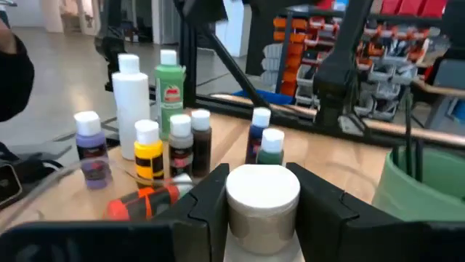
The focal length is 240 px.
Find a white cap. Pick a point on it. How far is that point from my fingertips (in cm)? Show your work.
Where the fingertips would meet: pixel (256, 172), depth ≈ 10.9 cm
White cap: pixel (86, 117), depth ≈ 28.8 cm
Ahead = object depth - fingertip depth = 28.8 - 10.9 = 17.9 cm
Right of the fingertips ≈ -19.2 cm
Down from the fingertips ≈ -3.6 cm
Straight-line distance = √(ahead² + right² + down²) = √(17.9² + (-19.2)² + (-3.6)²) = 26.5 cm
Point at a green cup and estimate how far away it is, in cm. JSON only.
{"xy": [410, 199], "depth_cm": 17.8}
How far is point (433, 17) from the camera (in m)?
1.555
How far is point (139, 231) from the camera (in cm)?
3.5
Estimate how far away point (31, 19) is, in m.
4.433
